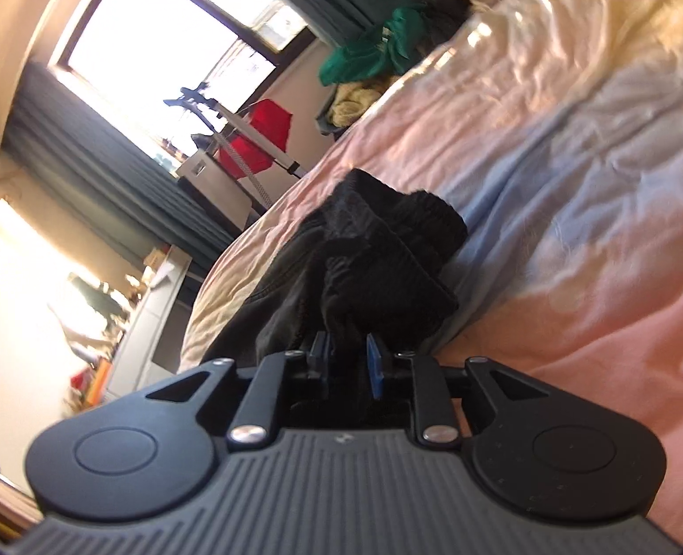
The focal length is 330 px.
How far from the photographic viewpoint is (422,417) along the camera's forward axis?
0.064 meters

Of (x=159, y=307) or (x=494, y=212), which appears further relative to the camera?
(x=159, y=307)

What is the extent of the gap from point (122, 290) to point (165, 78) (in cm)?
138.5

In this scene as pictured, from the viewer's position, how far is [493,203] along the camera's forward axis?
277 mm

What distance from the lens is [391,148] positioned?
0.496 m

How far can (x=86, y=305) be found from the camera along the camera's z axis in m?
1.528

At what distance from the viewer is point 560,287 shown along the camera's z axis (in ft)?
0.581

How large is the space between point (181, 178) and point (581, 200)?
1.165m

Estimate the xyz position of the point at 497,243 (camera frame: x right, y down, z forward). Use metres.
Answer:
(0.126, -0.027, 0.244)

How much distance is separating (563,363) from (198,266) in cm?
218.5

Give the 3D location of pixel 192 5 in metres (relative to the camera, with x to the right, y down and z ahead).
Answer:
(-0.883, -1.564, 1.271)

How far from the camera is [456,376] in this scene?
8.7 centimetres

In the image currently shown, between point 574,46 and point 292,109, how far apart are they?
1.633 meters

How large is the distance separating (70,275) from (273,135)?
4.890 ft

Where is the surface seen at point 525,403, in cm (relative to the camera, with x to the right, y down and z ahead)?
(4.1, 2.9, 6.1)

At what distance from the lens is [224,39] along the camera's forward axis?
1455 millimetres

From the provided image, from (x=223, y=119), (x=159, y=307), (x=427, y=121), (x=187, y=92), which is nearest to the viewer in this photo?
(x=427, y=121)

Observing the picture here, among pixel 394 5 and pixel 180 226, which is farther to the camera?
pixel 180 226

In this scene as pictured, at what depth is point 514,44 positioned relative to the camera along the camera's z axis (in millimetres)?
376

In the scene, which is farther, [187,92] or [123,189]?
[123,189]

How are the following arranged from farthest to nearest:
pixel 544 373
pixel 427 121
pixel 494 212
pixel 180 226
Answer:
pixel 180 226, pixel 427 121, pixel 494 212, pixel 544 373

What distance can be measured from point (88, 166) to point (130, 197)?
399 millimetres

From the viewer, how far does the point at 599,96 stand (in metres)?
0.220
